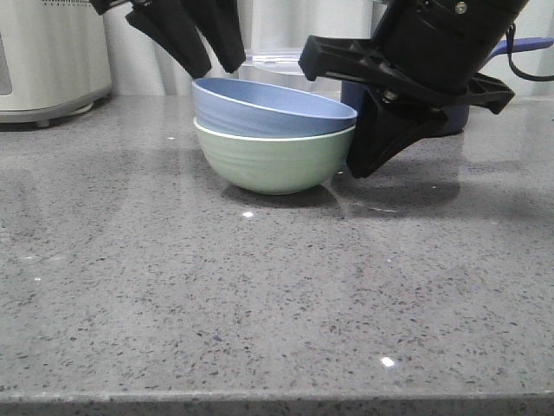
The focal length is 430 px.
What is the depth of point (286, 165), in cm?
30.1
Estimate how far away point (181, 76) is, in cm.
74.6
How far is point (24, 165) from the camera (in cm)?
52.2
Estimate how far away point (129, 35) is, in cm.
70.6
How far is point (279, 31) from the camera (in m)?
0.730
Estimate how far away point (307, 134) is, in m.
0.292
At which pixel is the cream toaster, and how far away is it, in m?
(54, 62), 0.517 m
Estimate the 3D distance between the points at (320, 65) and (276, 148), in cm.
7.0
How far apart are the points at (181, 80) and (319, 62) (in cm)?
56.2
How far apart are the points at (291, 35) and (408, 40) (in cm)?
58.2
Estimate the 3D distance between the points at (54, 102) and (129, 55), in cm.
23.6
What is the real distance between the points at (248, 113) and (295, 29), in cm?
57.1
